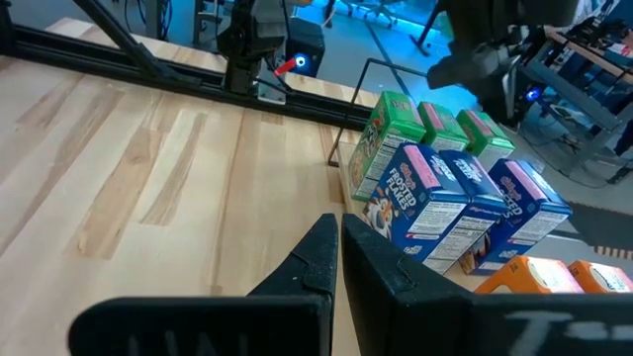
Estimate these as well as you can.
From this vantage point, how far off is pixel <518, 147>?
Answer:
The estimated depth of pixel <518, 147> from the camera is 2879 mm.
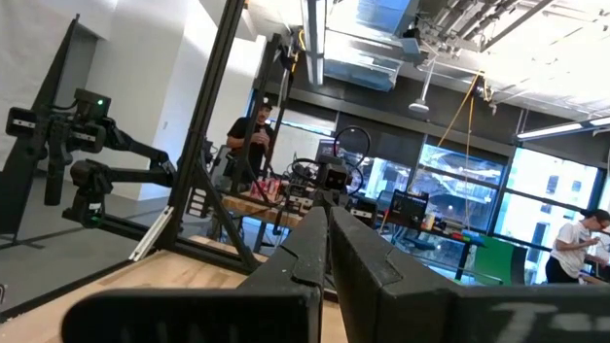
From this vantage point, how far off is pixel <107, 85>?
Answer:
The estimated depth of pixel <107, 85> from the camera is 3593 mm.
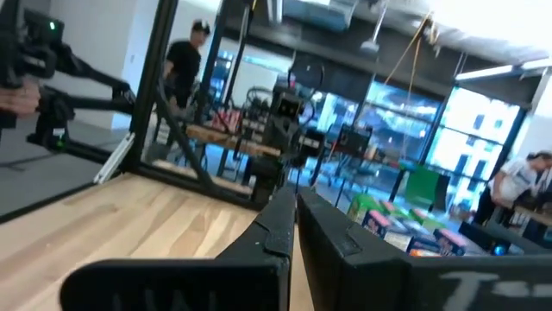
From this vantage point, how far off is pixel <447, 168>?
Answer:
The estimated depth of pixel <447, 168> from the camera is 4447 mm.
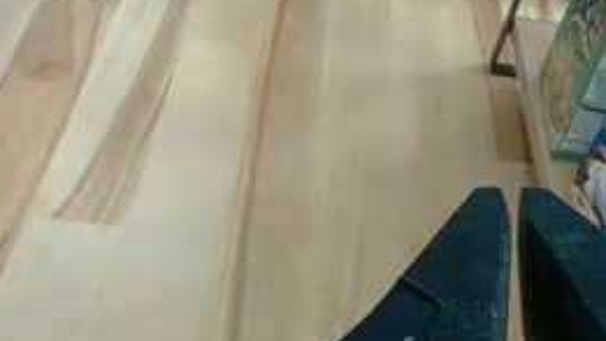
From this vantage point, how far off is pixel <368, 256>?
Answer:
The estimated depth of pixel <368, 256> from the camera is 391 mm.
